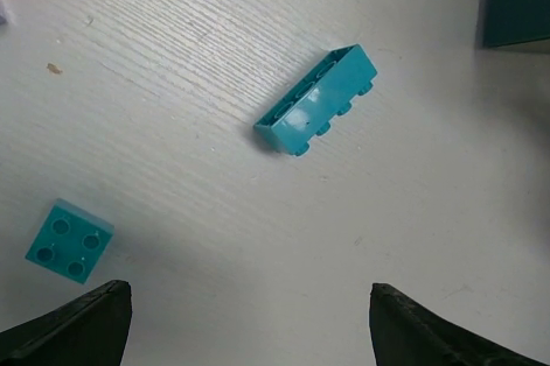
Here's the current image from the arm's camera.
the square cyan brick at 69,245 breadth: 3 centimeters
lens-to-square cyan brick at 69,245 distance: 23 centimeters
